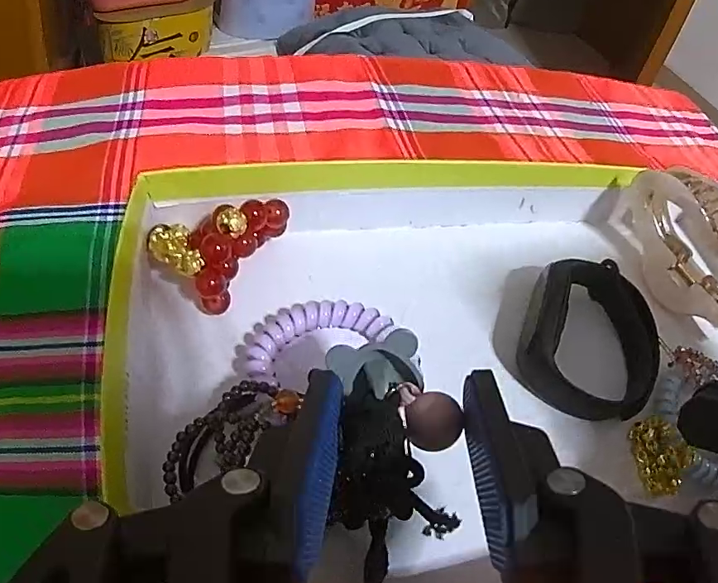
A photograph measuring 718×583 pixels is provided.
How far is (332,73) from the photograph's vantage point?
0.901ft

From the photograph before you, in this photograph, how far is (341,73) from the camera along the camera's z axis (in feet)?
0.905

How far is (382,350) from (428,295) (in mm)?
60

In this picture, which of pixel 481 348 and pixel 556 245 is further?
pixel 556 245

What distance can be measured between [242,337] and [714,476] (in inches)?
7.09

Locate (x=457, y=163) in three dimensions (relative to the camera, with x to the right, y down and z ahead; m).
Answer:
(0.038, -0.050, 0.192)

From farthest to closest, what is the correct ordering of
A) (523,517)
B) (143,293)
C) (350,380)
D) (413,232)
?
1. (413,232)
2. (143,293)
3. (350,380)
4. (523,517)

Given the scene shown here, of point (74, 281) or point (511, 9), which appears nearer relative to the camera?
point (74, 281)

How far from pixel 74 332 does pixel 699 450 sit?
0.229 m

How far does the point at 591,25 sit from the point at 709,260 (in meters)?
2.009

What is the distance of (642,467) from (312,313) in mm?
129

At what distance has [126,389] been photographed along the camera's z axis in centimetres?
12.8

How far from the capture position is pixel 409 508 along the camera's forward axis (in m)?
0.119

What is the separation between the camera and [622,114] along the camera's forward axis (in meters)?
0.315

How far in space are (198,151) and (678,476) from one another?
0.791ft

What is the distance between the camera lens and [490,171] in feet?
0.647

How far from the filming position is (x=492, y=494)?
3.30 inches

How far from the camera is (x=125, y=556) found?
0.069 m

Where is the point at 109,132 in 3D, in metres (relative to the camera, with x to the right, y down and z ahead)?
(-0.125, -0.075, 0.220)

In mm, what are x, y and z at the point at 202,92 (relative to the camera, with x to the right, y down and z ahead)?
(-86, -105, 249)

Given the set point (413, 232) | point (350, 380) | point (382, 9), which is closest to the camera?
point (350, 380)

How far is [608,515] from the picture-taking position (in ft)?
0.226

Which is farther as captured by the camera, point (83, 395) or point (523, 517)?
point (83, 395)
